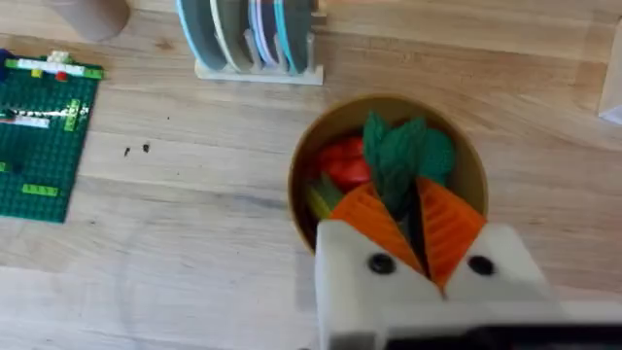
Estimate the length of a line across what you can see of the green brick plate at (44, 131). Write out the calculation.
Physical size: about 17.8 cm
Edges: (46, 221), (52, 52)
Apparent size = sqrt((52 - 46)^2 + (221 - 52)^2) = 169 px
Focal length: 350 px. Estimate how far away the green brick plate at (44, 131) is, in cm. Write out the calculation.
Depth = focal length * physical size / apparent size = 350 * 17.8 / 169 = 36.9 cm
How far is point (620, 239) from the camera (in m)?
0.339
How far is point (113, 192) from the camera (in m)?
0.346
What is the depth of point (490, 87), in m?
0.372
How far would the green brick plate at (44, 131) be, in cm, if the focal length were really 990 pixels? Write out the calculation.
Depth = focal length * physical size / apparent size = 990 * 17.8 / 169 = 104.3 cm
